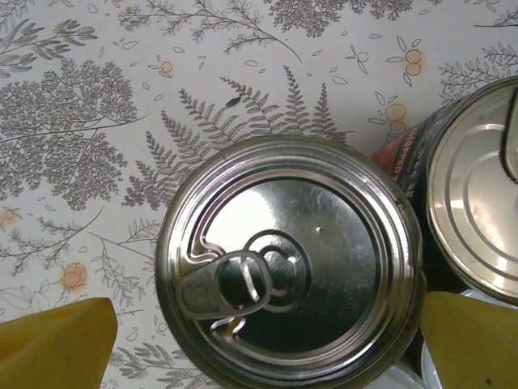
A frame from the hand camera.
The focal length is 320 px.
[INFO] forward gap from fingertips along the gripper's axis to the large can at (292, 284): 0.9 centimetres
